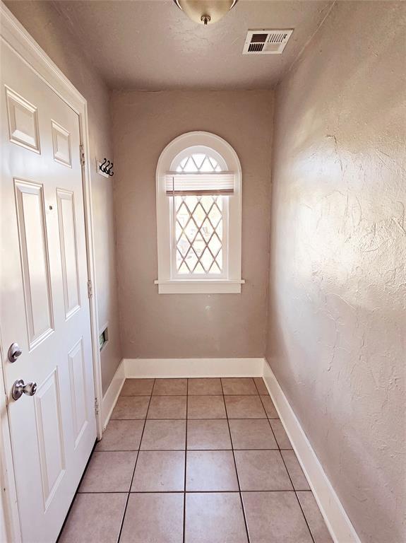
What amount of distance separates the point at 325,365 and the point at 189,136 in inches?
79.0

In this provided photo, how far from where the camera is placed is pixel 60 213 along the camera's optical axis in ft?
4.69

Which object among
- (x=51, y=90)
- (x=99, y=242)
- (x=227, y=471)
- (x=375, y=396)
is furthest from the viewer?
(x=99, y=242)

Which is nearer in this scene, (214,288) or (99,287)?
(99,287)

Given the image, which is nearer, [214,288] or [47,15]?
[47,15]

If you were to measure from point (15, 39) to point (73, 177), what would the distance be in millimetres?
632

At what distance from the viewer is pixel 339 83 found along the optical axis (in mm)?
1336

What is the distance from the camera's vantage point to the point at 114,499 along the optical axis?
1562mm

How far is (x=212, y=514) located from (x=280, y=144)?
2366mm

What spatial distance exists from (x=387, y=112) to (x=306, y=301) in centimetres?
103

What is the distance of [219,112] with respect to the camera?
8.11 ft

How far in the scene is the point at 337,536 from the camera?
4.34ft

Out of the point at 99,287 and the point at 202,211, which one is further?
the point at 202,211

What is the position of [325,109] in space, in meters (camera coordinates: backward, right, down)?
(-1.48, 0.61, -0.80)

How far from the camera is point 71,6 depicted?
4.73 ft

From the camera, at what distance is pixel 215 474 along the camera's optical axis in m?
1.72

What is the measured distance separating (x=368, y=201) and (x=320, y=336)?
2.42 ft

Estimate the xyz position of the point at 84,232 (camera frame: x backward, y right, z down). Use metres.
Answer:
(-1.77, -0.70, -0.23)

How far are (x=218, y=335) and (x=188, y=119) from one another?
6.20 ft

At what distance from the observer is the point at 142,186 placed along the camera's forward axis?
2.54 meters

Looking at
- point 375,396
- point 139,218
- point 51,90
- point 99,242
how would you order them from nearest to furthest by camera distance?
1. point 375,396
2. point 51,90
3. point 99,242
4. point 139,218

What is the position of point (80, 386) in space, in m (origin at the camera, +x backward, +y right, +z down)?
(-1.66, -0.68, 0.64)

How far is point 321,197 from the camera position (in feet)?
5.02
